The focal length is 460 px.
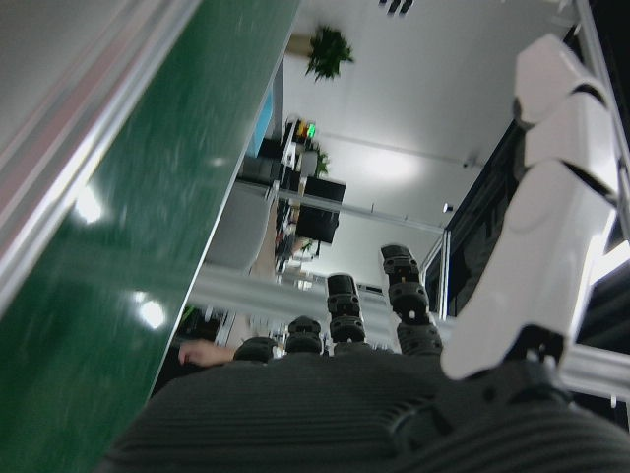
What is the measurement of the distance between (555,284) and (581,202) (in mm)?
16

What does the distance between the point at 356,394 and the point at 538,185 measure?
50 mm

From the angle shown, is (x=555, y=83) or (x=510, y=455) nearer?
(x=510, y=455)

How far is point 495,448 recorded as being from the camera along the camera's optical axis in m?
0.065

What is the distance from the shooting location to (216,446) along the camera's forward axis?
0.077 meters

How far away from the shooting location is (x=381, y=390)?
0.085 m

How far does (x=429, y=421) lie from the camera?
76mm

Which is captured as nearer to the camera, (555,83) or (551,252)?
(551,252)

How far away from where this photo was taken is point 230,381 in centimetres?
9.0

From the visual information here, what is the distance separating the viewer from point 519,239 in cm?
7.9

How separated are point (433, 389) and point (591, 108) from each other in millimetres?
60

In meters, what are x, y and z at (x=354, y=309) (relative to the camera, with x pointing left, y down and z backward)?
(-0.021, 0.039, -0.252)

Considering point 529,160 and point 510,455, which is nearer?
point 510,455

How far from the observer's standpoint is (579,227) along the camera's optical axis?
75 millimetres

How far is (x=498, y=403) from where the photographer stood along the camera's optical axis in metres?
0.069

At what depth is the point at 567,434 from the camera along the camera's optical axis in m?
0.062

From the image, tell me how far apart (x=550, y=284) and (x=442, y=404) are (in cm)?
2.6

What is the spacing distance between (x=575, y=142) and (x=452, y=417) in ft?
0.172

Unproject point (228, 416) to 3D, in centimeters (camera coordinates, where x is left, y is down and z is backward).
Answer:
(1.6, 3.2, -8.2)

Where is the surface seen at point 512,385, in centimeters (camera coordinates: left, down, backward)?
(-2.9, 2.2, -6.8)
